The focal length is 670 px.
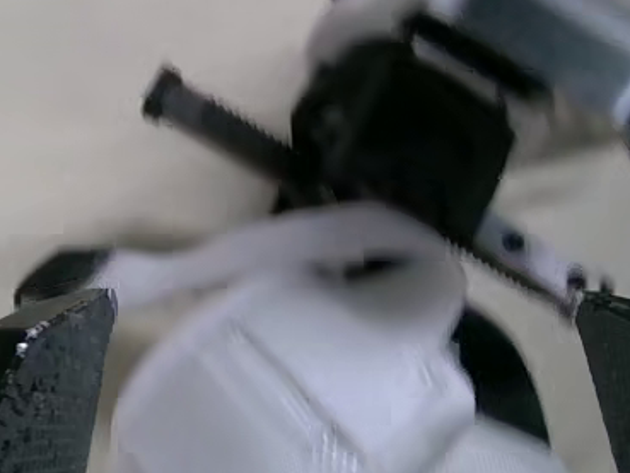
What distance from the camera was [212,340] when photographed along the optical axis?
117 mm

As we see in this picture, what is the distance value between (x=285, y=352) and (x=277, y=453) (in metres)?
0.018

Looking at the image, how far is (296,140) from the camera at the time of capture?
0.173 m

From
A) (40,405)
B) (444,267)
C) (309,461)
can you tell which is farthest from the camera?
(444,267)

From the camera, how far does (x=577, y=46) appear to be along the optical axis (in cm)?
10.9

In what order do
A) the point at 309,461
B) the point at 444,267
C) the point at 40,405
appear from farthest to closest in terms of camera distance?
the point at 444,267 → the point at 309,461 → the point at 40,405

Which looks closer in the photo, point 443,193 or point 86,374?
point 86,374

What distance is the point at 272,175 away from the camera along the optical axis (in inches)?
6.85

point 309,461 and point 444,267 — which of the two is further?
point 444,267

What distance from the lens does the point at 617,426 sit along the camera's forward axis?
92mm

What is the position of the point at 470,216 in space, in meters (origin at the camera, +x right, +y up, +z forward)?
(0.033, 0.004, 0.144)

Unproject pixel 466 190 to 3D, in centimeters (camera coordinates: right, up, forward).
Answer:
(3.2, 1.0, 14.3)

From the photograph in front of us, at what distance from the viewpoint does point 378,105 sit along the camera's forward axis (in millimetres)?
141

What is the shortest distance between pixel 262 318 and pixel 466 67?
0.214 ft

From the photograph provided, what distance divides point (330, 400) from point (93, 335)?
0.042 m

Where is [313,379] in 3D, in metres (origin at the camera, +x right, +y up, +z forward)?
(0.000, -0.025, 0.116)

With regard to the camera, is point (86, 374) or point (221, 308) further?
point (221, 308)

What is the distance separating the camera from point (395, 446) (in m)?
0.113

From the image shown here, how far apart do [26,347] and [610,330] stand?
7.6 cm

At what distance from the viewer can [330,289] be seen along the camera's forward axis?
0.140 m

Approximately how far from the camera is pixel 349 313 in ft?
0.444

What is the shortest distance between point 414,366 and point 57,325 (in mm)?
71

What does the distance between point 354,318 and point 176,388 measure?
3.9 centimetres
